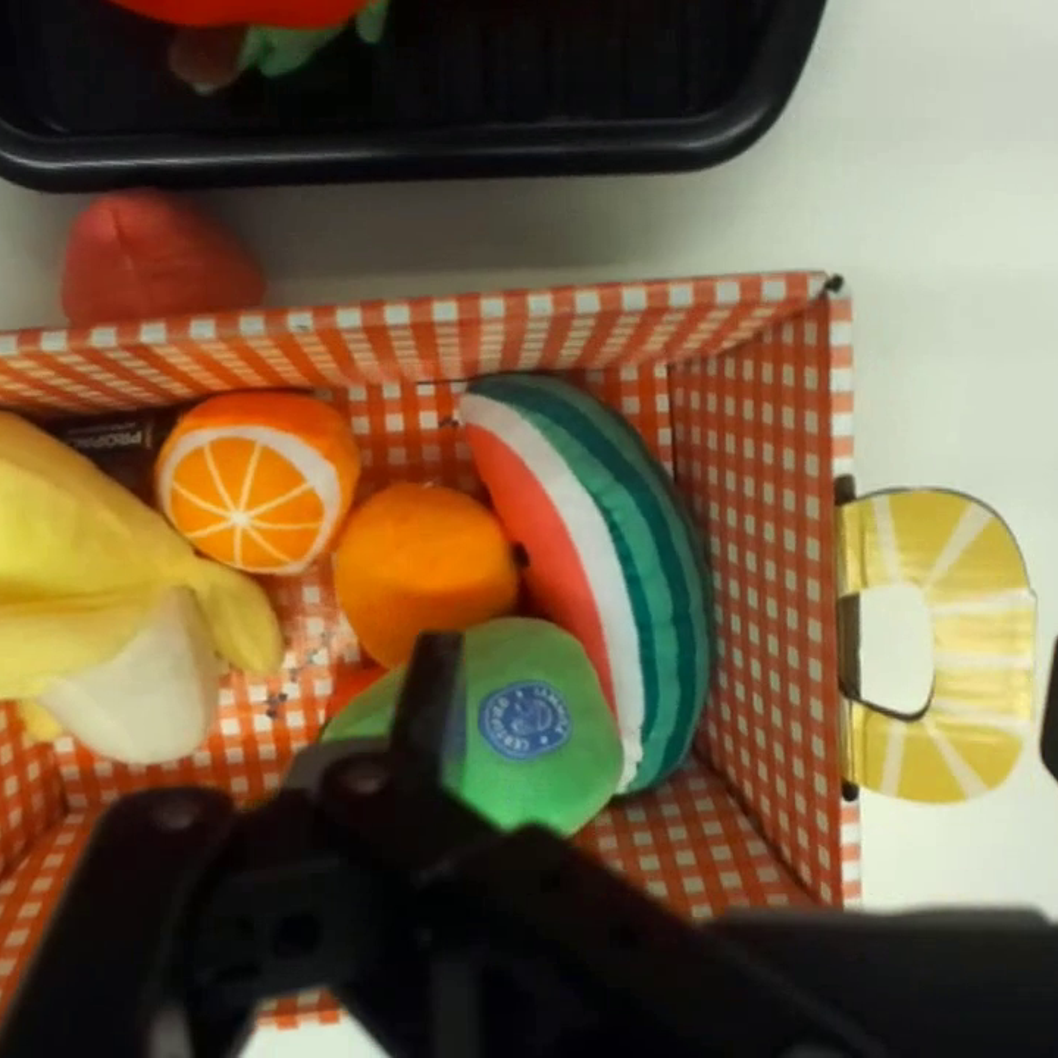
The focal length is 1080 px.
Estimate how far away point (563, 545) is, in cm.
28.6
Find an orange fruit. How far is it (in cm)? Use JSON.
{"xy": [423, 566], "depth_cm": 29.4}
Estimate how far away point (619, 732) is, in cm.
28.4
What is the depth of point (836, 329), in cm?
23.2
